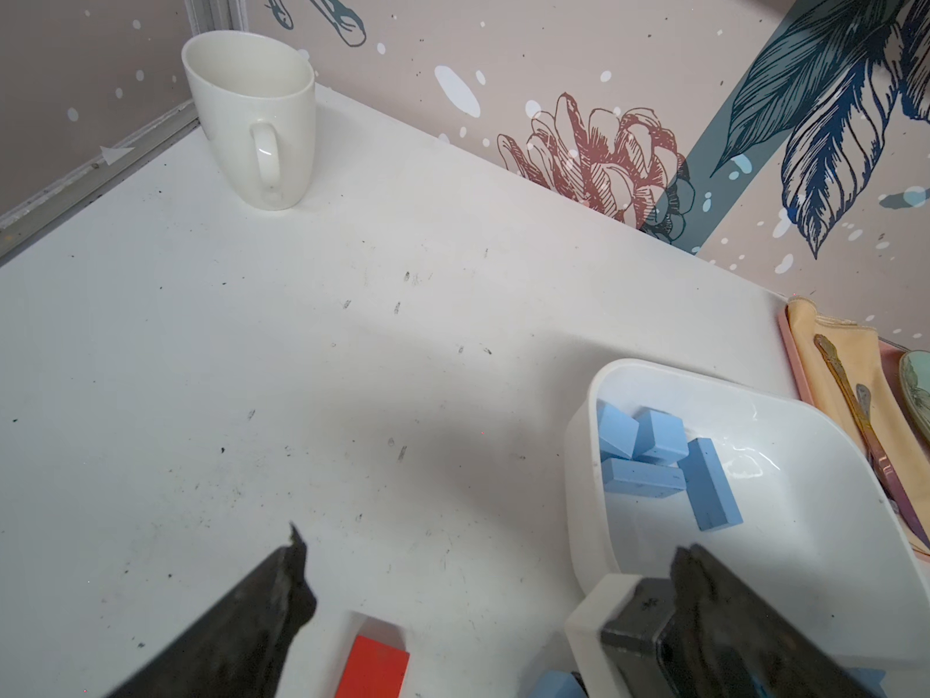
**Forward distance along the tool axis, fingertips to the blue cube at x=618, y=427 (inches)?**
About 6.8 inches.

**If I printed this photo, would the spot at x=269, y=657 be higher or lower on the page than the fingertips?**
The spot at x=269, y=657 is lower in the photo.

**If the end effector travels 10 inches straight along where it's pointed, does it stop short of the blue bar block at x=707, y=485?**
Nope

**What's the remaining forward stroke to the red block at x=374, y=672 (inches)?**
I'd say 1.6 inches.

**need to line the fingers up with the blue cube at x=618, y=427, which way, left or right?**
From what I can see, right.

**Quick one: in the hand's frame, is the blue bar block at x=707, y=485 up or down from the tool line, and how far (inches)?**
Shift 5.6 inches down.

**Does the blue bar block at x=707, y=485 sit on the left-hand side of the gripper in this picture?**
Nope

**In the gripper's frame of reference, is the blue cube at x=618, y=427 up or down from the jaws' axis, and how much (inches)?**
Move the gripper 3.9 inches down.

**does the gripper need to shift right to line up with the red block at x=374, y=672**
Nope

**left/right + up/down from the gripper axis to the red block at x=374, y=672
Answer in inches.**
You'd move 2.2 inches left and 5.3 inches down.

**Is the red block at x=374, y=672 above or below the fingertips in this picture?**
The red block at x=374, y=672 appears below the fingertips in the picture.

